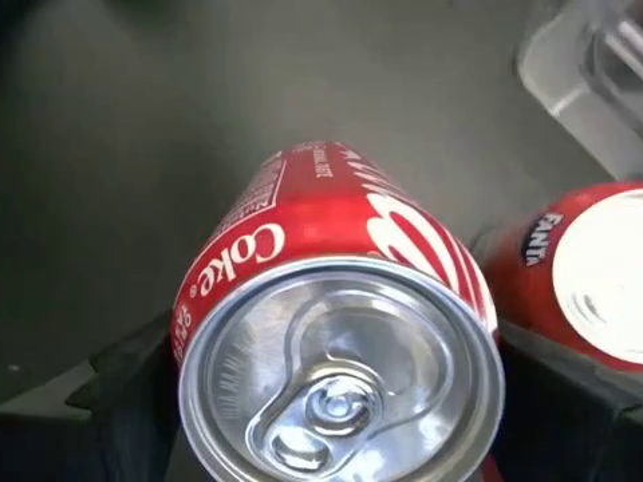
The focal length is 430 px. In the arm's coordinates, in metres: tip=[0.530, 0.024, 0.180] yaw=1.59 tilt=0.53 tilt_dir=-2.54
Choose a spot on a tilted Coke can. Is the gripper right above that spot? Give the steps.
Tilted Coke can: pixel (338, 326)
Where the gripper would land: (325, 317)
Offset right in the picture ≈ 0.010 m
Offset up in the picture ≈ 0.002 m
Picture right, in the arm's axes = (cos(yaw), sin(yaw)) = (cos(1.59), sin(1.59)) = (-0.019, 1.000)
Picture up, in the arm's axes = (-sin(yaw), cos(yaw)) = (-1.000, -0.019)
Move = offset right × picture right + offset up × picture up = 0.010 × (-0.019, 1.000) + 0.002 × (-1.000, -0.019) = (-0.002, 0.010) m
Target = tip + move = (0.530, 0.024) + (-0.002, 0.010) = (0.528, 0.034) m
Length of the move = √((-0.002)² + 0.010²) = 0.010 m
Lined up (within 0.02 m)? 0.010 < 0.02, so yes
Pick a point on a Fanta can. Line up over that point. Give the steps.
Fanta can: pixel (623, 272)
Where the gripper would land: (325, 317)
Offset right in the picture ≈ 0.085 m
Offset up in the picture ≈ 0.011 m
Picture right, in the arm's axes = (cos(yaw), sin(yaw)) = (cos(1.59), sin(1.59)) = (-0.019, 1.000)
Picture up, in the arm's axes = (-sin(yaw), cos(yaw)) = (-1.000, -0.019)
Move = offset right × picture right + offset up × picture up = 0.085 × (-0.019, 1.000) + 0.011 × (-1.000, -0.019) = (-0.013, 0.085) m
Target = tip + move = (0.530, 0.024) + (-0.013, 0.085) = (0.517, 0.109) m
Length of the move = √((-0.013)² + 0.085²) = 0.086 m
Already lined up (within 0.02 m)? 0.086 ≥ 0.02, so no
